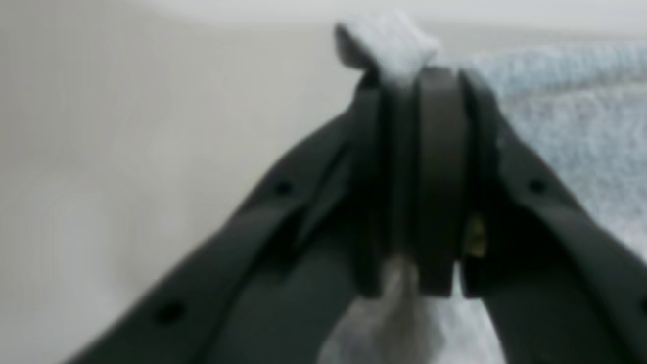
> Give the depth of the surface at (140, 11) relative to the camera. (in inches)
7.0 inches
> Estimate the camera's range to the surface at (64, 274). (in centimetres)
17.9 centimetres
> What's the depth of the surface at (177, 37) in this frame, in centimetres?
17.6 centimetres
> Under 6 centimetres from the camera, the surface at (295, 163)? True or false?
false
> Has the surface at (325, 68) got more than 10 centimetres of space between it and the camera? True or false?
true
